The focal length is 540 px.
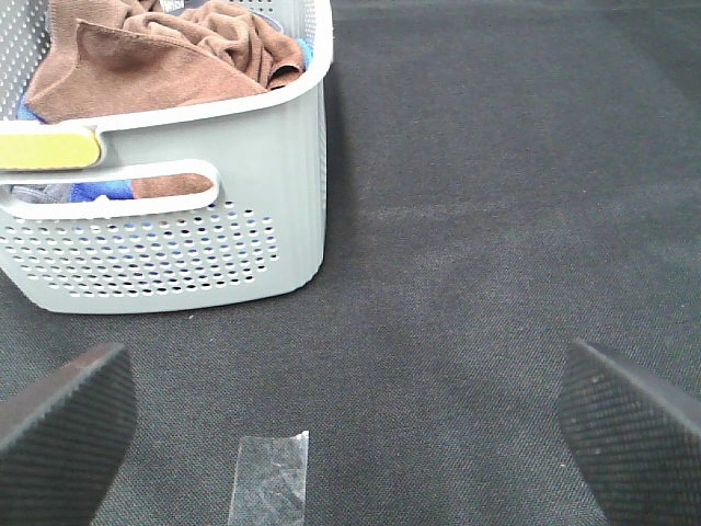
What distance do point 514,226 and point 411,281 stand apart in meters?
0.11

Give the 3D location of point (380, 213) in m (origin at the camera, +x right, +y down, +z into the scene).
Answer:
(0.029, -0.023, 0.481)

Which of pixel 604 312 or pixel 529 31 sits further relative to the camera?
pixel 529 31

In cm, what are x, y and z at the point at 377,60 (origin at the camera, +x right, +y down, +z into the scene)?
(3.4, -21.0, 63.9)

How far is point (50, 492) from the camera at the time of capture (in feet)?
0.29

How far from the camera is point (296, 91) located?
27.7 centimetres

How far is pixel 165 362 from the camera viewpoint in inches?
15.32

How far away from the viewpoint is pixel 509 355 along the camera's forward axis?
1.281ft

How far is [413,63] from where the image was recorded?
637mm

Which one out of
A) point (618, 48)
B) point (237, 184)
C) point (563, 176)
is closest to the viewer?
point (237, 184)

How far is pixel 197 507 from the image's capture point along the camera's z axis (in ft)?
1.07

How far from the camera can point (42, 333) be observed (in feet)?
1.33

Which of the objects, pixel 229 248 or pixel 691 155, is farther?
pixel 691 155

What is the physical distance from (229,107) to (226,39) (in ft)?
0.84

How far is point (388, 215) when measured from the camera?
0.48 meters

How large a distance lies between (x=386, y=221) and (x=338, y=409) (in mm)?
174

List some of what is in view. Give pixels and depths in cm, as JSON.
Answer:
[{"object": "towel", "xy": [165, 56], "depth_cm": 45.8}, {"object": "basket", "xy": [220, 235], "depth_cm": 34.4}]

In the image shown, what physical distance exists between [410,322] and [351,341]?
47 mm
